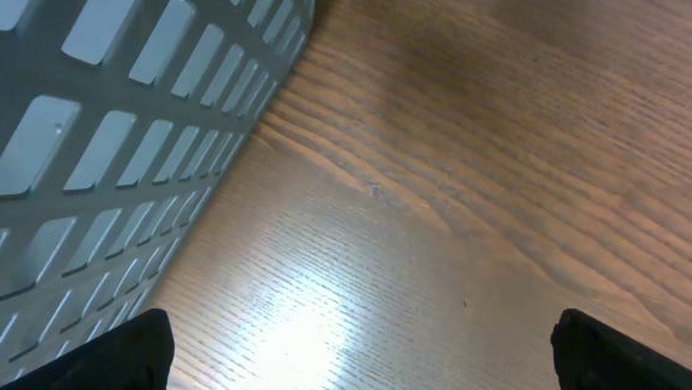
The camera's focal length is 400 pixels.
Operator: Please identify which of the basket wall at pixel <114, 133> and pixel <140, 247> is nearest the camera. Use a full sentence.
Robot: Comparing the basket wall at pixel <114, 133> and pixel <140, 247>, the smaller distance from the camera belongs to the basket wall at pixel <114, 133>.
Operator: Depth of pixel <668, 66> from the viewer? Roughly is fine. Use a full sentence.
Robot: Pixel <668, 66> appears at a camera distance of 0.25 metres.
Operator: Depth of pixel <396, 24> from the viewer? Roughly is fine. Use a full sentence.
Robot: The image puts pixel <396, 24> at a depth of 0.27 metres.
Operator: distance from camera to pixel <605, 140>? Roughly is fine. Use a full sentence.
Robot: Seen from the camera, pixel <605, 140> lies at a depth of 0.26 metres.
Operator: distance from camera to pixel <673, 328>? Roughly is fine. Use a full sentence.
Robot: The camera sees pixel <673, 328> at a depth of 0.25 metres.
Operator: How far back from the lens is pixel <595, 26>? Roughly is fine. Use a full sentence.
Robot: The camera's distance to pixel <595, 26> comes out to 0.25 metres.
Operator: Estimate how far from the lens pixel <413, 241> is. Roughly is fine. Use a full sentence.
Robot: Pixel <413, 241> is at a depth of 0.27 metres.
